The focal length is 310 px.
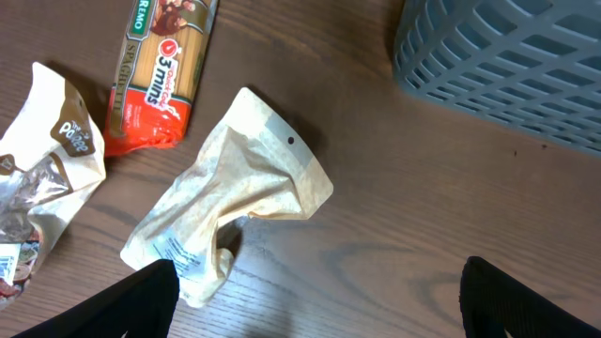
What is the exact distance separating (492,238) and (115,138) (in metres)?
0.429

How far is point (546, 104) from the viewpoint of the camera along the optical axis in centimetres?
24.3

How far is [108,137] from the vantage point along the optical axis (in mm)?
307

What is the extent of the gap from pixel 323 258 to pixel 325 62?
0.224m

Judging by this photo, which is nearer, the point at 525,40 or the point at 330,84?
the point at 525,40

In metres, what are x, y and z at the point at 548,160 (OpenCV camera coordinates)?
(0.297, -0.011, 0.364)

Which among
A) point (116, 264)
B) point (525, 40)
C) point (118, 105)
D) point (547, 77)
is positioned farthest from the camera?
point (116, 264)

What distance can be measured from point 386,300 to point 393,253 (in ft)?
0.179

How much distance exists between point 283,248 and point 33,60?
34.5 cm

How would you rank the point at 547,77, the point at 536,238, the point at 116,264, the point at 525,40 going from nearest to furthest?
the point at 525,40
the point at 547,77
the point at 116,264
the point at 536,238

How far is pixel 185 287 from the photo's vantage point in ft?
0.938

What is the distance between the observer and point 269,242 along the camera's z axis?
1.112 feet

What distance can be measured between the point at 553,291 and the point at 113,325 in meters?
0.458

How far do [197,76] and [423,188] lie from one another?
0.283 m

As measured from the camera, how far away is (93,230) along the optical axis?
0.328 metres

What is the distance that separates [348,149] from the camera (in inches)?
13.77

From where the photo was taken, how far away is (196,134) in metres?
0.340

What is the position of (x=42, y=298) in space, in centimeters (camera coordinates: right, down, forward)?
(-27.7, 13.7, 32.2)

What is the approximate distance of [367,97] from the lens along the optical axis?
1.162 ft

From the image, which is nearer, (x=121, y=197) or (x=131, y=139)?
(x=131, y=139)

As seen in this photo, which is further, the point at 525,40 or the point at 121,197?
the point at 121,197

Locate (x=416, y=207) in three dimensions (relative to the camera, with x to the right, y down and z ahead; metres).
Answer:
(0.131, 0.043, 0.351)

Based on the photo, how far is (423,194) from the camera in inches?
13.87
